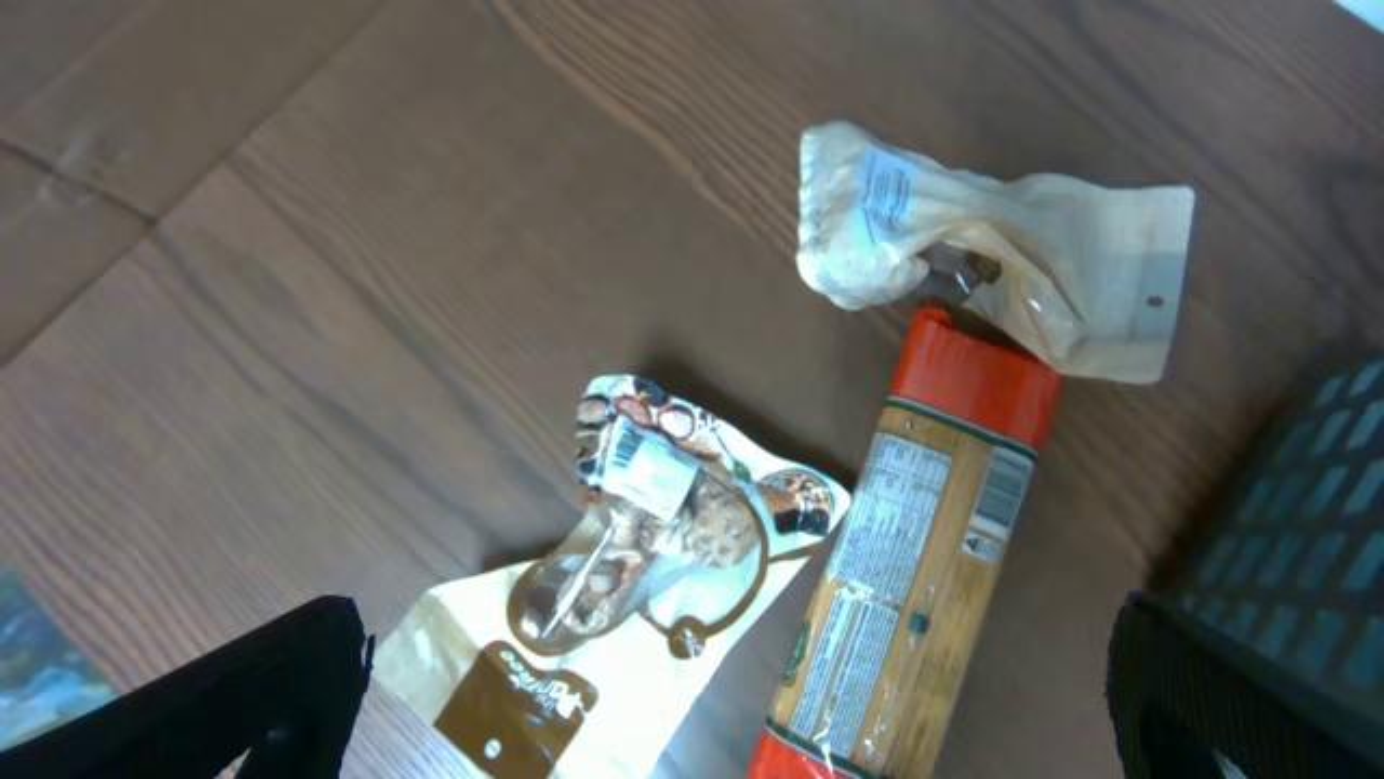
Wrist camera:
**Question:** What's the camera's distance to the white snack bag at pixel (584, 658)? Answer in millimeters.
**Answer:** 378 mm

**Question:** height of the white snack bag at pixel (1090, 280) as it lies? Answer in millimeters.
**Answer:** 60 mm

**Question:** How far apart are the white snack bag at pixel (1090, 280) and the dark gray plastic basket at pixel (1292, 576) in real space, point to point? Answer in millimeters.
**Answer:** 170 mm

